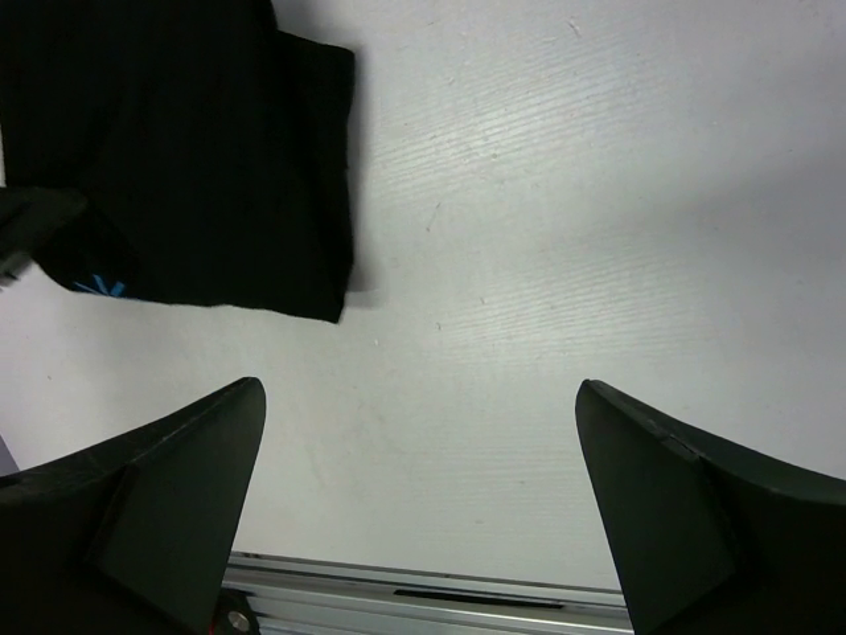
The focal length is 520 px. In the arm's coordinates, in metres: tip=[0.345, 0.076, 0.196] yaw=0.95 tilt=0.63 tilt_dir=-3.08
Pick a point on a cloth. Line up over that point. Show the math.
Cloth: at (192, 118)
Spot straight below the gripper: (549, 236)
Error right in the picture ≈ -0.258 m
Error up in the picture ≈ 0.062 m
Picture right, in the arm's axes = (cos(yaw), sin(yaw)) = (cos(0.95), sin(0.95)) = (0.582, 0.813)
Picture up, in the arm's axes = (-sin(yaw), cos(yaw)) = (-0.813, 0.582)
Move = error right × picture right + error up × picture up = -0.258 × (0.582, 0.813) + 0.062 × (-0.813, 0.582) = (-0.201, -0.174) m
New position = tip + move = (0.345, 0.076) + (-0.201, -0.174) = (0.144, -0.098) m
Distance to move = √((-0.201)² + (-0.174)²) = 0.266 m
Lined up already (within 0.02 m)? 0.266 ≥ 0.02, so no
